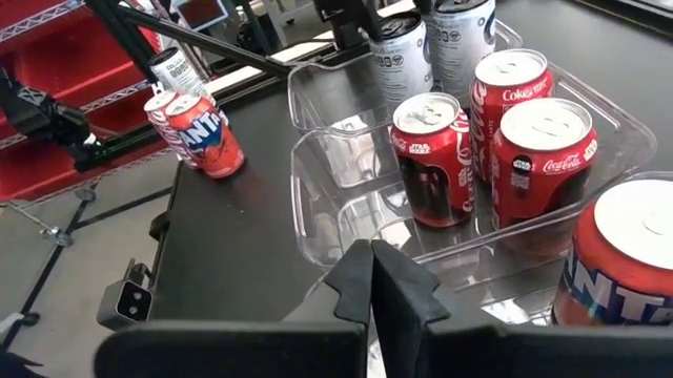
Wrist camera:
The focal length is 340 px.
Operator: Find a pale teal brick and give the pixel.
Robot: Pale teal brick not found.
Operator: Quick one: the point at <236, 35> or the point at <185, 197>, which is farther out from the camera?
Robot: The point at <236, 35>.
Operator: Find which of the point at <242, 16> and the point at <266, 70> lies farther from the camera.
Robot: The point at <242, 16>.
